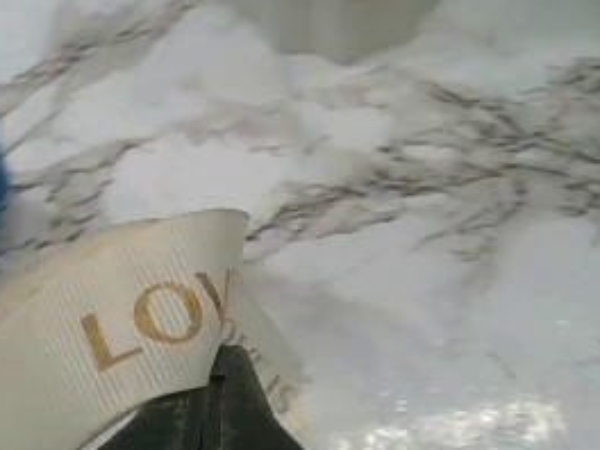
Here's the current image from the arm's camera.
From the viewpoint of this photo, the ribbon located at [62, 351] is 139 mm away.
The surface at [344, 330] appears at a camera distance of 298 mm.
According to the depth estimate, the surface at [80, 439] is 138 mm from the camera.
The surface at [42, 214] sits 311 mm from the camera.
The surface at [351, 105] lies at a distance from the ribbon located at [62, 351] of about 206 mm.
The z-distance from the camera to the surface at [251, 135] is 323 mm.
